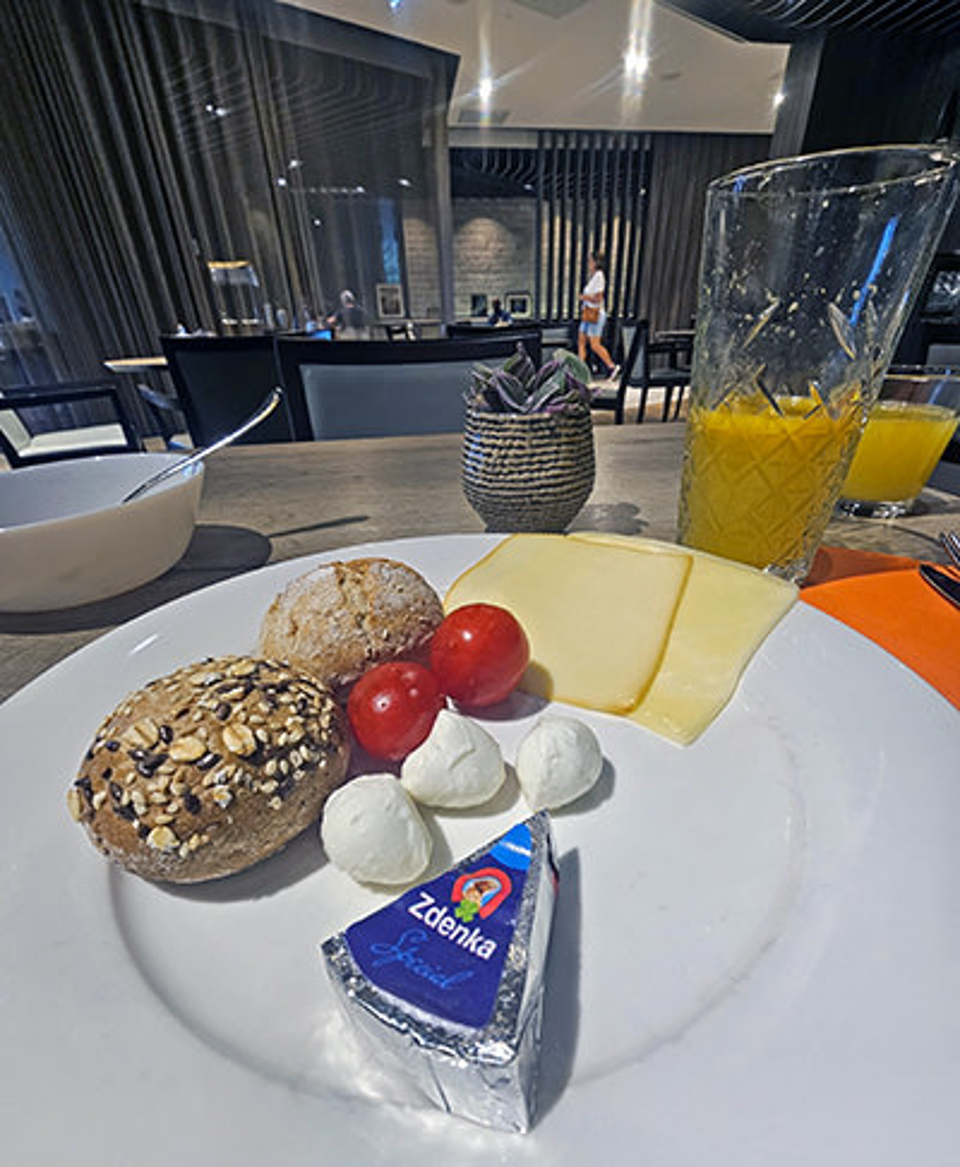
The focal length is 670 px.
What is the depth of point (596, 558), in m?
0.24
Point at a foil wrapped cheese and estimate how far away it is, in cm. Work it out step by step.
Position in the image: (459, 978)
Opposite edges: (435, 1103), (517, 824)
Span in the image = sqrt((517 - 435)^2 + (1103 - 824)^2) = 291 px
Actual span: about 5.3 cm
Depth = focal length * actual span / span in the image = 670 * 5.3 / 291 = 12.2 cm
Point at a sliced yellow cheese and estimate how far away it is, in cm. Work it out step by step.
Position in the image: (582, 613)
Opposite edges: (471, 567), (663, 647)
Span in the image = sqrt((663 - 471)^2 + (647 - 567)^2) = 208 px
Actual span: about 7.0 cm
Depth = focal length * actual span / span in the image = 670 * 7.0 / 208 = 22.5 cm
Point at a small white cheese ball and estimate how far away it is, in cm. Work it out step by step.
Position in the image: (375, 832)
Opposite edges: (339, 788), (416, 877)
Span in the image = sqrt((416 - 339)^2 + (877 - 788)^2) = 118 px
Actual span: about 2.6 cm
Depth = focal length * actual span / span in the image = 670 * 2.6 / 118 = 14.8 cm
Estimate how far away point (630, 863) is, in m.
0.15
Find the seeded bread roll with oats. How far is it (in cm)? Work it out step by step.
Position in the image: (210, 769)
Opposite edges: (85, 824), (342, 711)
Span in the image = sqrt((342 - 85)^2 + (824 - 711)^2) = 281 px
Actual span: about 6.6 cm
Depth = focal length * actual span / span in the image = 670 * 6.6 / 281 = 15.7 cm
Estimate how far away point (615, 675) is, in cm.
20.3
